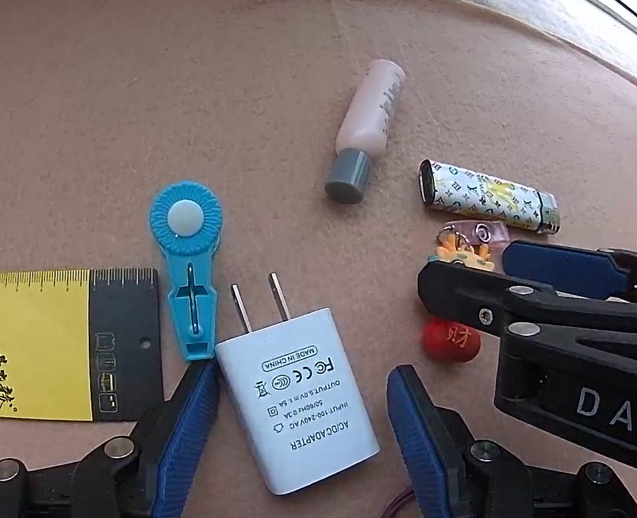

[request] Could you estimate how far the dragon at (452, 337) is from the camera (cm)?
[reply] 13
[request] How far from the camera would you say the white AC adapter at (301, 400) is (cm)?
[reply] 11
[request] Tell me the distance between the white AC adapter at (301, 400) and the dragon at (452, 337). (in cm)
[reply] 6
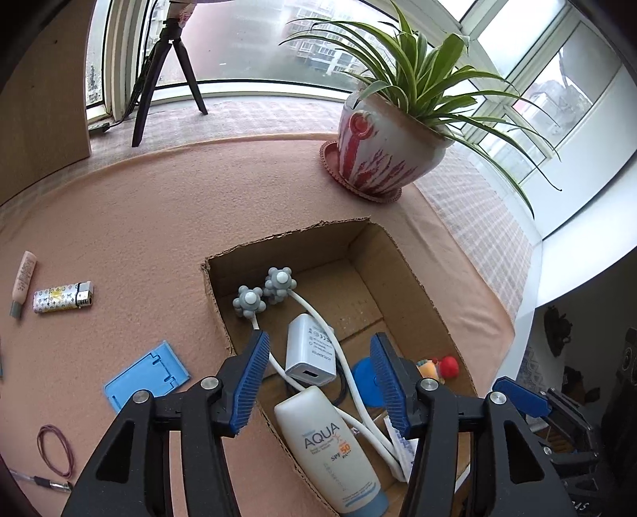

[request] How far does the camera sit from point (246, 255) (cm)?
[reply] 18
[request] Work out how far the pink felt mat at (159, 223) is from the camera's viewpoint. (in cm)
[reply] 21
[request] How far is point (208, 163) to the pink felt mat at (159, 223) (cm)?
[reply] 11
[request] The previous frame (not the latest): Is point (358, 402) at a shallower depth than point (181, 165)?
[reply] Yes
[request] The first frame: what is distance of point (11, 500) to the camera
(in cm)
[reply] 5
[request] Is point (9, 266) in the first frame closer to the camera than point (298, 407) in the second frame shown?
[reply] Yes
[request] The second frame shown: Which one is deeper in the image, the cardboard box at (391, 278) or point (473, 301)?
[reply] point (473, 301)
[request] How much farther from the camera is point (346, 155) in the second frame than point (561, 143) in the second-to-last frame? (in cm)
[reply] 8
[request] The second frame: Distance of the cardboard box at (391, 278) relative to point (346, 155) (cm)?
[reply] 18
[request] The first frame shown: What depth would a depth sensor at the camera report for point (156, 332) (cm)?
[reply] 12
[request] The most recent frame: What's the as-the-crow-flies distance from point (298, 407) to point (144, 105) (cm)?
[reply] 39
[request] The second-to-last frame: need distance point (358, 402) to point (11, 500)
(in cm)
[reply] 9
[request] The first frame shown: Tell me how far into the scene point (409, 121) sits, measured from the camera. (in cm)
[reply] 18
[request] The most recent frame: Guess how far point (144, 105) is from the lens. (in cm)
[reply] 21
